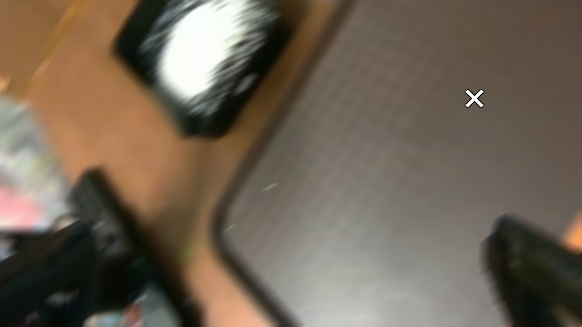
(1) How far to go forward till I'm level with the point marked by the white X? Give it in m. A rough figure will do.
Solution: 0.24m
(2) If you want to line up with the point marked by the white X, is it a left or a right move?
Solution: right
